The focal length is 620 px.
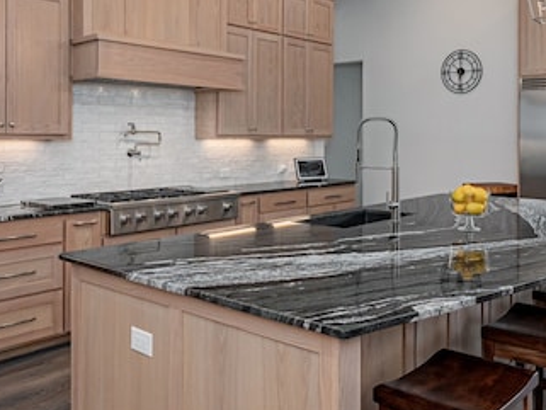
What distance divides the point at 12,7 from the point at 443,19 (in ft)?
15.0

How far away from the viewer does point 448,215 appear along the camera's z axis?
10.9 ft

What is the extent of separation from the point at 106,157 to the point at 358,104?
4.15 metres

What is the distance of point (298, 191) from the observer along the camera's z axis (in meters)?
5.43

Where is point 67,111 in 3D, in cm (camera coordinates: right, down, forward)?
(-135, -62, 405)

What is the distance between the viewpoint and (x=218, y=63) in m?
4.73

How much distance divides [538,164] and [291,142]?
7.65ft

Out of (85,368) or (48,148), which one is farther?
(48,148)

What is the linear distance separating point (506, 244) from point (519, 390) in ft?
2.76

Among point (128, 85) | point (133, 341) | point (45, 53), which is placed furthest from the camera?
point (128, 85)

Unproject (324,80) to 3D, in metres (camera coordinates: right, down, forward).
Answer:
(0.51, -1.25, 6.11)

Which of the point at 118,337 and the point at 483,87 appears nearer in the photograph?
the point at 118,337

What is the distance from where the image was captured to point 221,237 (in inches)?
102

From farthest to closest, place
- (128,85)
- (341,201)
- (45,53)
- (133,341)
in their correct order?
1. (341,201)
2. (128,85)
3. (45,53)
4. (133,341)

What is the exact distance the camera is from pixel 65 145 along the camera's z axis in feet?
14.1

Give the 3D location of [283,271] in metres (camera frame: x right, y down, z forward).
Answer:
(0.03, 0.21, 2.01)

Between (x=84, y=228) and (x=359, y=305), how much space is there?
8.56ft

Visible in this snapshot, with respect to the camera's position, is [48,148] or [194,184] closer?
[48,148]

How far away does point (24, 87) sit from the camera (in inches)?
150

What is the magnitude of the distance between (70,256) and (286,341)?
1.00 meters

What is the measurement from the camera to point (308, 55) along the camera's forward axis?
5.92 metres

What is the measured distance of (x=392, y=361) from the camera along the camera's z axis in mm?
2080

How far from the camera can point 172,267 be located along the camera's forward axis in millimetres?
2019
